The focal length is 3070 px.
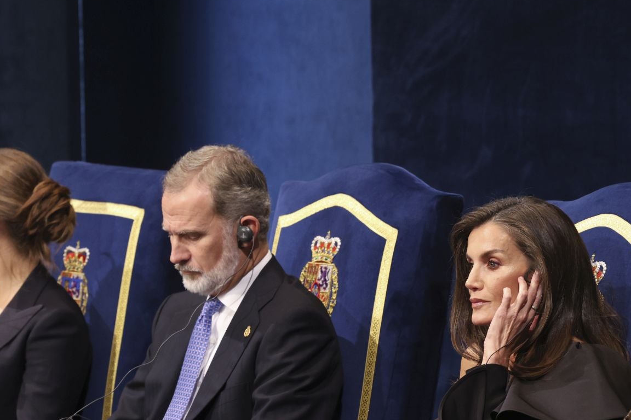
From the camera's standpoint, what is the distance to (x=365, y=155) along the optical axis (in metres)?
11.2

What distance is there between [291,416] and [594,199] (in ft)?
2.41

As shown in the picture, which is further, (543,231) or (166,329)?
(166,329)

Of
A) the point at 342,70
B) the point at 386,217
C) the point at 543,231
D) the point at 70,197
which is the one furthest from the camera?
the point at 342,70

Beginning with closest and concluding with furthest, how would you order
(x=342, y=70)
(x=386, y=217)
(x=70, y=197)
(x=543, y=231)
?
(x=543, y=231) → (x=386, y=217) → (x=70, y=197) → (x=342, y=70)

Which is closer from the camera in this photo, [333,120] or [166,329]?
[166,329]

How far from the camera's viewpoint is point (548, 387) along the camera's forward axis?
526cm

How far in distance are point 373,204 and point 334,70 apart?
4830 millimetres

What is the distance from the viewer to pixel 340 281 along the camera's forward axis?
6.67 meters

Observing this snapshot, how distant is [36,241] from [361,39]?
397cm

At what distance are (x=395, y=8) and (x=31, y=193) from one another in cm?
182

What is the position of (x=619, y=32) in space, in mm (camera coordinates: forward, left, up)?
(7756, -770, 450)

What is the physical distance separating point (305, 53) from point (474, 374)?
638 cm

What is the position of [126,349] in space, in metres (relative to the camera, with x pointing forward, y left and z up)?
(7.53, 0.46, -0.34)

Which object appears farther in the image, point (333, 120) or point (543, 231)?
point (333, 120)

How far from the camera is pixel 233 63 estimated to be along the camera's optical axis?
12190 mm

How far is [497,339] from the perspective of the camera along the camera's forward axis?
5.40 metres

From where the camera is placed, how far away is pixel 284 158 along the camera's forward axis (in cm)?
1184

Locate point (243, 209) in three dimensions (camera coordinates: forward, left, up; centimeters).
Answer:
(639, 15, 0)

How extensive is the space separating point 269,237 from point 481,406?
510cm

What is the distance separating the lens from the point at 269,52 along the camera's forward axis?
11.9 m

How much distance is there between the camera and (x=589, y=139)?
25.9 ft

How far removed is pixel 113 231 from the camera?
25.3 ft
